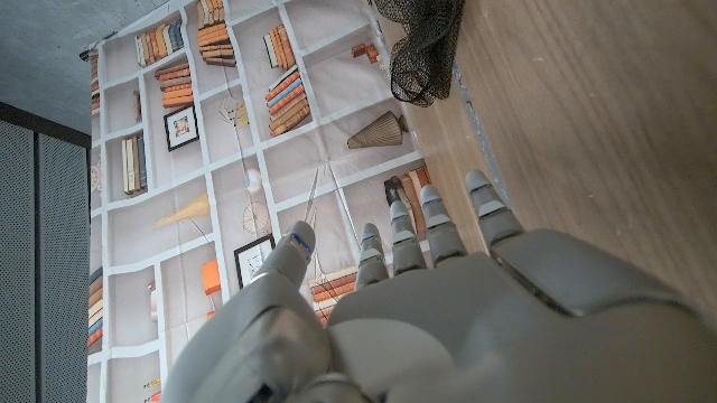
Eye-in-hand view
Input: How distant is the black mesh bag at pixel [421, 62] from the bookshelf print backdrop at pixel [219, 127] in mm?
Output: ~550mm
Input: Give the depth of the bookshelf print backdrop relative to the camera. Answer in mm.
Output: ~637mm
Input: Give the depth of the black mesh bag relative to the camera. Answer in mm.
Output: ~285mm
